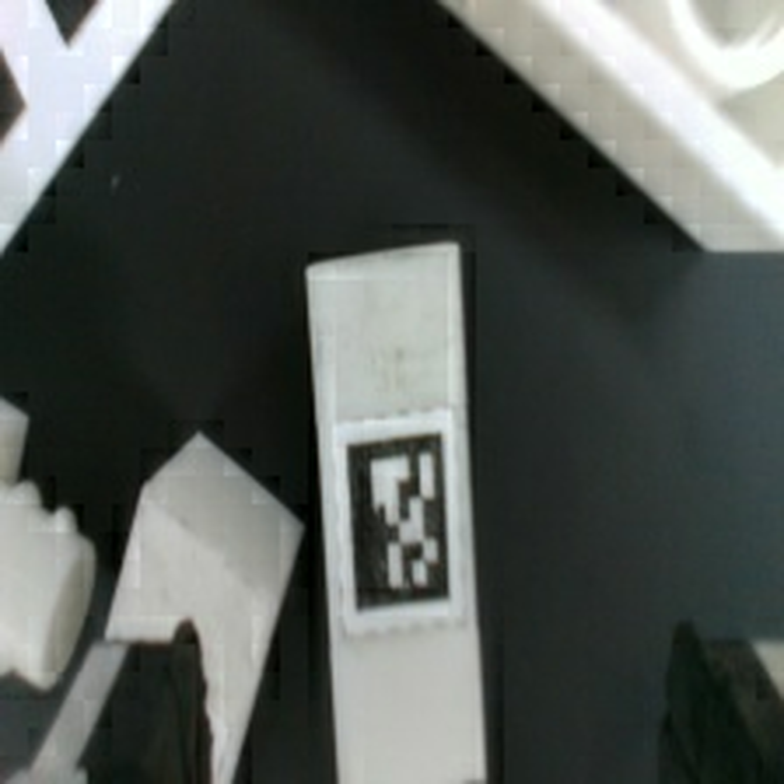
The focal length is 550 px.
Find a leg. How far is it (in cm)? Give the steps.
Location: (393, 421)
Edges: (323, 519), (470, 511)
Apparent size = sqrt((470 - 323)^2 + (519 - 511)^2) = 147 px
Actual size ≈ 3.0 cm
Distance = focal length * actual size / apparent size = 550 * 3.0 / 147 = 11.2 cm
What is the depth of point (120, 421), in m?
0.142
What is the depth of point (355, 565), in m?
0.114
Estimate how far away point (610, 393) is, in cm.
14.0
